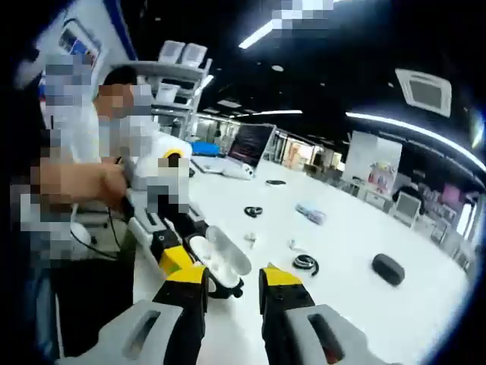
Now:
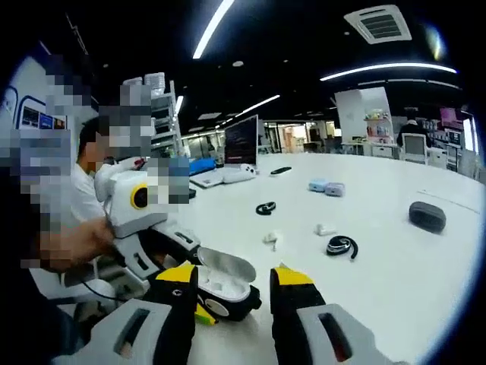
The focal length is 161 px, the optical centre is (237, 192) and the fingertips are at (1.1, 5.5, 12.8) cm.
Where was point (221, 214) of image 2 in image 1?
[213, 201]
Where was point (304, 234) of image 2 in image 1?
[278, 243]
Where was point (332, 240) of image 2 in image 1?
[300, 256]
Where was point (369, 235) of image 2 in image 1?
[332, 264]
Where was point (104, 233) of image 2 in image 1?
[118, 179]
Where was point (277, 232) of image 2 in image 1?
[257, 234]
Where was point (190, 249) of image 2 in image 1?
[195, 221]
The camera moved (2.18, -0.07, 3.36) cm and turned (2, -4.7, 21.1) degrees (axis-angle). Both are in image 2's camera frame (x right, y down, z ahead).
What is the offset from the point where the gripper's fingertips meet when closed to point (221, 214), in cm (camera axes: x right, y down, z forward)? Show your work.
In image 1: (213, 201)
Lens distortion: small
With the camera's turn undone = (213, 201) rotated by (-2, 4.7, -21.1) degrees = (232, 212)
Parallax in x = 232 - 221 = 11 px
Pixels from centre = 232 - 237 = -5 px
Depth = (focal length * move right - pixels from centre * move ahead) / parallax = (161 * 2.18 - (-5) * 3.36) / 11 = (350.98 - (-16.8)) / 11 = 367.78 / 11 = 33.4 cm
Right of the camera = (x - centre x) * depth / focal length = (221 - 237) * 33.4 / 161 = -3.3 cm
Down from the camera = (y - centre y) * depth / focal length = (214 - 192) * 33.4 / 161 = 4.6 cm
From the fingertips = (right, down, depth) - fingertips = (-3.3, 4.6, 33.4) - (1.1, 5.5, 12.8) = (-4.4, -0.9, 20.6) cm
Would the fingertips close on that exact spot? no
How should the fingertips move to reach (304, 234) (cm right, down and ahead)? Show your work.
In image 1: (278, 243)
Lens distortion: small
With the camera's turn undone = (278, 243) rotated by (-2, 4.7, -21.1) degrees = (310, 229)
Parallax in x = 310 - 304 = 6 px, too small to triangulate
Estimated depth ~ 21.6 cm
Right of the camera ~ 9.8 cm
Down from the camera ~ 6.2 cm
From the fingertips = (right, down, depth) - fingertips = (9.8, 6.2, 21.6) - (1.1, 5.5, 12.8) = (8.7, 0.7, 8.8) cm
Would the fingertips close on that exact spot? no
